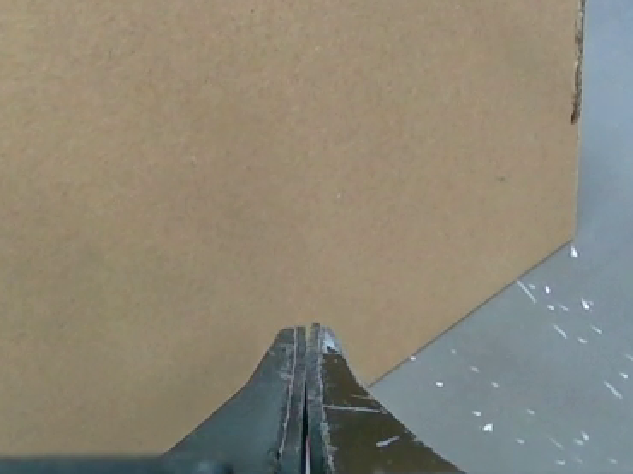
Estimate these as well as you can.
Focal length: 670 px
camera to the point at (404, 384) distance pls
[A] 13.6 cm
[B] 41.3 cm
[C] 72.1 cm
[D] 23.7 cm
D
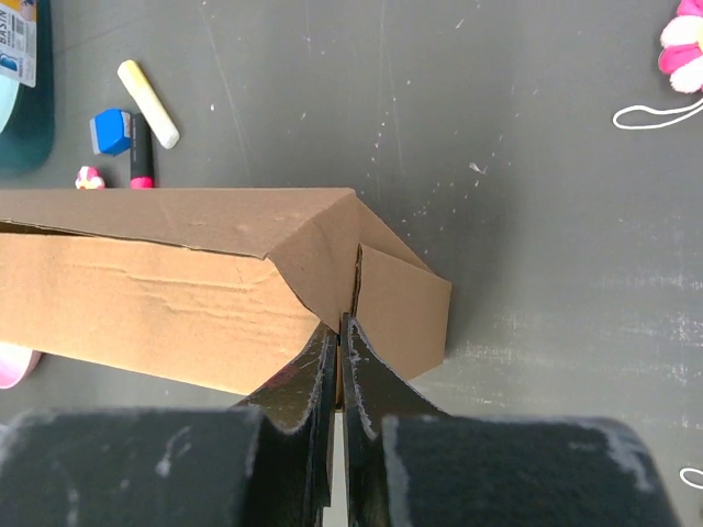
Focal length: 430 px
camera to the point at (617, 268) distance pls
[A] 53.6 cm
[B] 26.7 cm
B
